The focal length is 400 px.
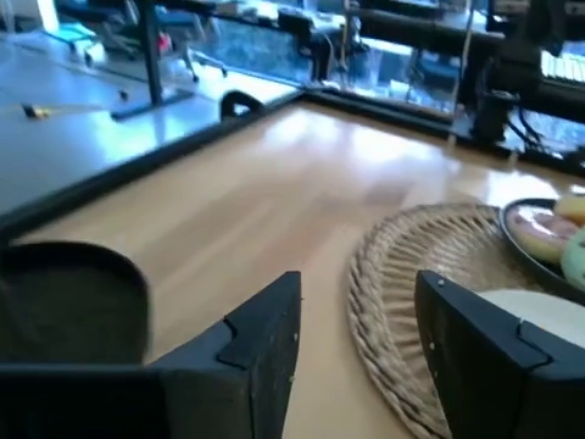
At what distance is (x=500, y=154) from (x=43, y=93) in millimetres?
3641

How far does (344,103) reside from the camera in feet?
2.55

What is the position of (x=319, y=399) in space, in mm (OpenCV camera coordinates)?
(19, 123, 267)

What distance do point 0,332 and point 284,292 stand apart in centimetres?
16.9

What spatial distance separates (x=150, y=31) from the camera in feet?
10.04

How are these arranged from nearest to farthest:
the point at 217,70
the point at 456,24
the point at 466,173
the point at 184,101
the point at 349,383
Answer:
the point at 349,383
the point at 466,173
the point at 456,24
the point at 184,101
the point at 217,70

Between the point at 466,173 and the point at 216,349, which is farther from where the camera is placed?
the point at 466,173

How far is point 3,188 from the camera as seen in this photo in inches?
85.06

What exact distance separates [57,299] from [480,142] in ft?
2.19

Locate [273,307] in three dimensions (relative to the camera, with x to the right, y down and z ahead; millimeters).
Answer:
(-4, 18, 80)

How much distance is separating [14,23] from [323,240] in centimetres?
552.3

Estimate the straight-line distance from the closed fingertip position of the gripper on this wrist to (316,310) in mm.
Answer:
233

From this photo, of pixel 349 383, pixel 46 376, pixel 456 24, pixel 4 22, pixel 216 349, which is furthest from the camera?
pixel 4 22

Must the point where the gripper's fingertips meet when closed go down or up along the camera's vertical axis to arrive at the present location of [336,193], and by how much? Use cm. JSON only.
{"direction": "up", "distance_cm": 5.4}

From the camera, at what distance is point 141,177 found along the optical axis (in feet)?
1.63

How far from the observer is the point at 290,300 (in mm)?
86

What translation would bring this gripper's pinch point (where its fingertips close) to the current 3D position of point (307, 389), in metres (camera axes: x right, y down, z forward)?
(-0.008, 0.098, 0.164)

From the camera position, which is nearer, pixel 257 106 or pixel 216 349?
pixel 216 349

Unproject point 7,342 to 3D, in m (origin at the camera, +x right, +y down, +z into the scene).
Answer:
(-0.128, 0.055, 0.186)

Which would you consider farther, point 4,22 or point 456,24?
point 4,22

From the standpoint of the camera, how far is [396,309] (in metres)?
0.34

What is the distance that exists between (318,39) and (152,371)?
7.722 ft

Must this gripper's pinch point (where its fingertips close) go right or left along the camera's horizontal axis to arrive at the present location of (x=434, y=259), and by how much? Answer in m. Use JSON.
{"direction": "right", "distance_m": 0.127}

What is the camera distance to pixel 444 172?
0.59 m

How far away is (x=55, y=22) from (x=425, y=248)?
524.2 cm

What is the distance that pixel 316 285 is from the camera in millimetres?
360

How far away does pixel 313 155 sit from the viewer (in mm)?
595
